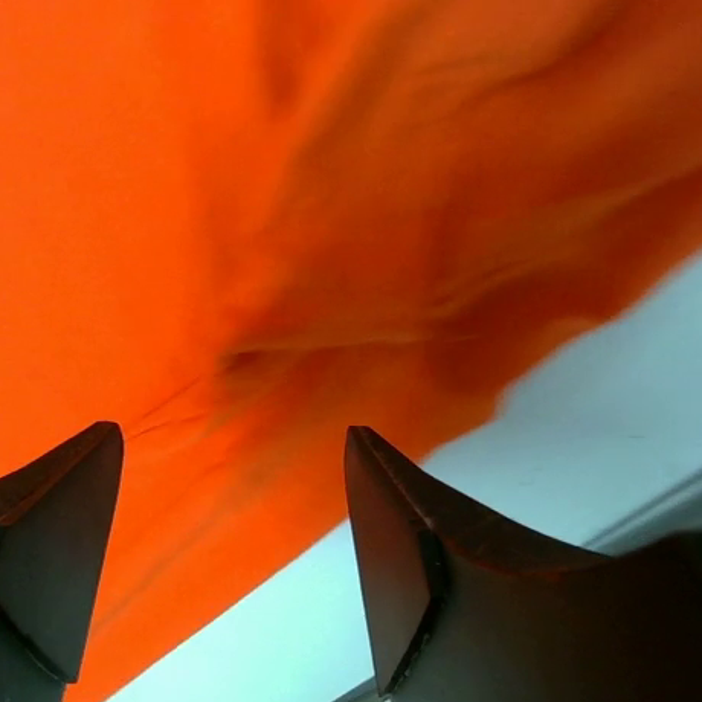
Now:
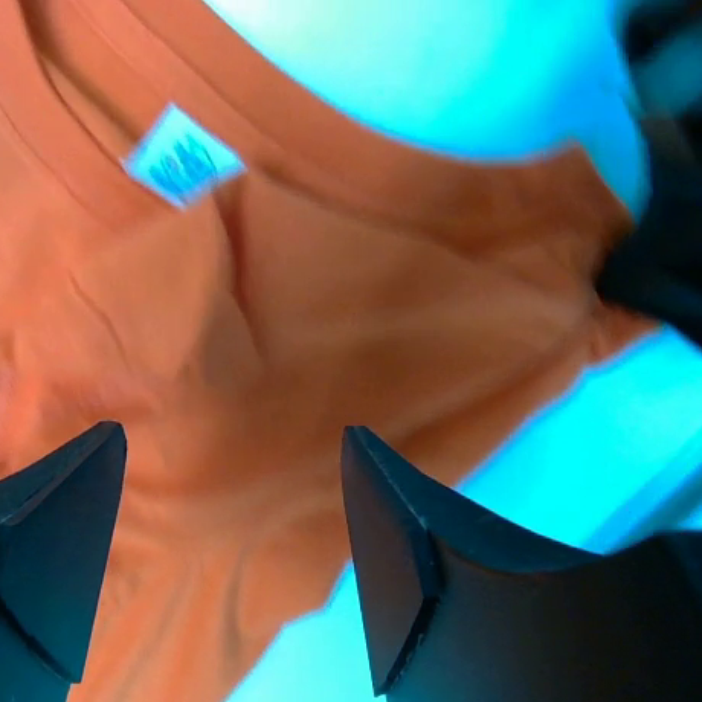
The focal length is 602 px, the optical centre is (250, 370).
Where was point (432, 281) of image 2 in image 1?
out of view
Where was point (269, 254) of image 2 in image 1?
out of view
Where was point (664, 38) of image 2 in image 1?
moved
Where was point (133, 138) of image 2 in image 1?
out of view
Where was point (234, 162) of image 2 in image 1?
out of view
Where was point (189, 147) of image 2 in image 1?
out of view
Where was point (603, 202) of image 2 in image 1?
out of view
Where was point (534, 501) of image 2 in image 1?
out of view
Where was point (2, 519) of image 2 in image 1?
on the gripper
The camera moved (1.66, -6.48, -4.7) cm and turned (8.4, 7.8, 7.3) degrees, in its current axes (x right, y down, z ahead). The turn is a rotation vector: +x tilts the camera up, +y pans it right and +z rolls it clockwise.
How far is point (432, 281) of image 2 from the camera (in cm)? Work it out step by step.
In image 1: out of view, so can't triangulate
Depth ~ 18.7 cm
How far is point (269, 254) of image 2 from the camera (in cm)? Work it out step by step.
In image 1: out of view, so can't triangulate
Depth ~ 18.6 cm
